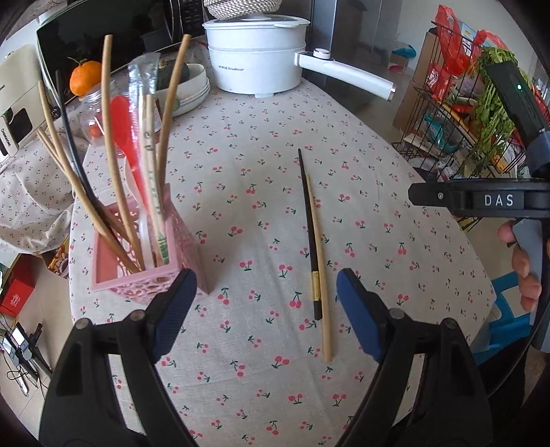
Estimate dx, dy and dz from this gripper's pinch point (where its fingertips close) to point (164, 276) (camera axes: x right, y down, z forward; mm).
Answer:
(-67, 5, -6)

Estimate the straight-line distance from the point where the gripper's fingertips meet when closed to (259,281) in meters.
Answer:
0.09

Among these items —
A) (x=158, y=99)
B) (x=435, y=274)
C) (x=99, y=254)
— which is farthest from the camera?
(x=158, y=99)

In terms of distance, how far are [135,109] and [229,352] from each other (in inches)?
8.45

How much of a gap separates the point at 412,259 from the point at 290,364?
0.634 ft

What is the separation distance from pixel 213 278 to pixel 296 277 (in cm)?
8.8

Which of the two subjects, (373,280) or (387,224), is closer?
(373,280)

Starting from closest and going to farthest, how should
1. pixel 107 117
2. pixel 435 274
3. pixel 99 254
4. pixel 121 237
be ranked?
pixel 107 117 < pixel 99 254 < pixel 121 237 < pixel 435 274

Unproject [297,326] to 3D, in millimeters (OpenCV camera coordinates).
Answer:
(32, 110, 189)

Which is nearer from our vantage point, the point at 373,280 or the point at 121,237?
the point at 121,237

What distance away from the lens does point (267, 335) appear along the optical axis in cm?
18.5

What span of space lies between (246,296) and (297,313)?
0.180 feet

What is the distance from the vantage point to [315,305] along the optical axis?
7.74 inches

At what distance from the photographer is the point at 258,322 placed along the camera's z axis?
0.19 m

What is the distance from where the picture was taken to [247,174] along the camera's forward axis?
0.30m

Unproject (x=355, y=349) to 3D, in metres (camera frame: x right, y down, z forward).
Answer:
(0.091, 0.136, 0.170)

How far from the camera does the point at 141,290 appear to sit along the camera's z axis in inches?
5.38

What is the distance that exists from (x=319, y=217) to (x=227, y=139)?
20.3 cm

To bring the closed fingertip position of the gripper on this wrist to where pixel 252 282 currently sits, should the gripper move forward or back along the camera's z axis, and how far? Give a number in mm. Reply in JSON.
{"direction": "forward", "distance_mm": 85}

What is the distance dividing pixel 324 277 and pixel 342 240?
0.180 ft

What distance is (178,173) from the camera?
11.75 inches

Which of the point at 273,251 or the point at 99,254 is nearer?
the point at 99,254

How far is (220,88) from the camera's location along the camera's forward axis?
0.44m

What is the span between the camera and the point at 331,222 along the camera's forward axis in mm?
254

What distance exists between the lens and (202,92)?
371mm

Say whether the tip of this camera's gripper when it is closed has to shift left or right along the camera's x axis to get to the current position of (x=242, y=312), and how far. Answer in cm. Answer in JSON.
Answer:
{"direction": "left", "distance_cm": 2.3}

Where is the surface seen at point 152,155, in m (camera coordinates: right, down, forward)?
(-0.068, -0.036, 0.110)
